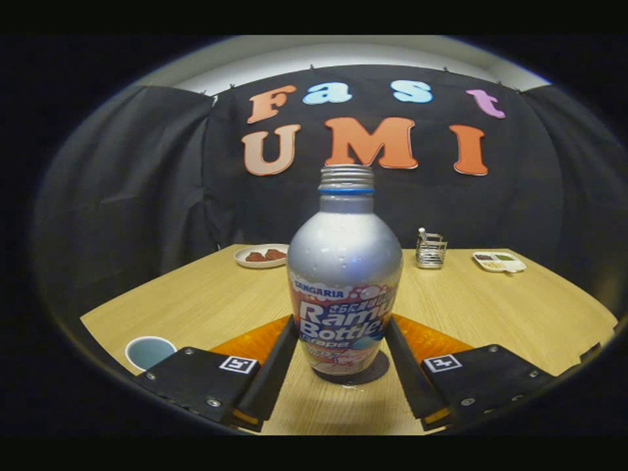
How wide is the bottle, so I know how far to open the claw (inches)? Answer: About 2.4 in
Tell me how far it is between the bottle @ (345, 250) and the dark round coaster @ (374, 371). Give it in inches. Answer: About 7.9 in
